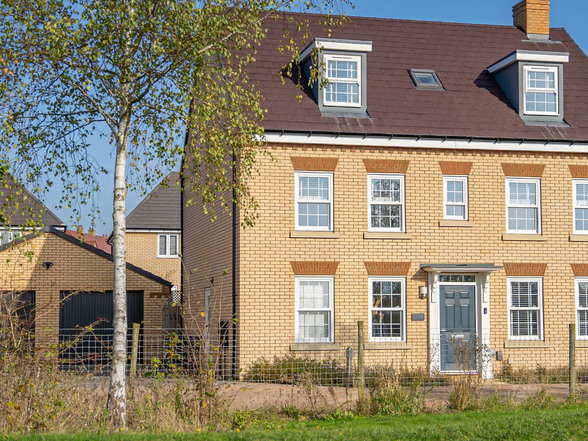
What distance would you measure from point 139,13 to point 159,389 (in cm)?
489

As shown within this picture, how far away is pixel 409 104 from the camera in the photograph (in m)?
20.7

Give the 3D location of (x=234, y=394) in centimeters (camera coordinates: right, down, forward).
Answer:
(-90, 263, 1184)

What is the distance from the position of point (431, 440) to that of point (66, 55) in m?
6.57

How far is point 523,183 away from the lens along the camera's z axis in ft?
67.3

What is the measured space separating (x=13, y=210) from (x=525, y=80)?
15.2m

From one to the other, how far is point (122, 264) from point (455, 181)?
463 inches

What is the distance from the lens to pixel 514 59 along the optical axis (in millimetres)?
21159

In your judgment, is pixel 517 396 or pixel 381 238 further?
pixel 381 238

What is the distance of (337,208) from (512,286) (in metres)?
5.04

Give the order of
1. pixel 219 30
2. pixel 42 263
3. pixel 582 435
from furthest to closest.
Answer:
pixel 42 263
pixel 219 30
pixel 582 435

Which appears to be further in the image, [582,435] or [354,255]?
[354,255]

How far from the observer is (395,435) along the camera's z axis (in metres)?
9.07

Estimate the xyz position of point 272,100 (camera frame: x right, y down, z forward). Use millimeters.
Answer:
(-530, -3025, 19885)

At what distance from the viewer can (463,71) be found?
22.5m

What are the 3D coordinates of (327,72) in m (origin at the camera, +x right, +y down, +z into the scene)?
(0.86, -3.86, 20.34)

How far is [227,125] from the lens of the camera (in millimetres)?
10914

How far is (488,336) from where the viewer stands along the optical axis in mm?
19611

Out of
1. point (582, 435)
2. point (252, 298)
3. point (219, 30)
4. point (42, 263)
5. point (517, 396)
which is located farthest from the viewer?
point (42, 263)

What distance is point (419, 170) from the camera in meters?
20.0

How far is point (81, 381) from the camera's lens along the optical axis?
1041 centimetres

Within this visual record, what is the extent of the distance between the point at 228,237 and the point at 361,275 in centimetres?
357
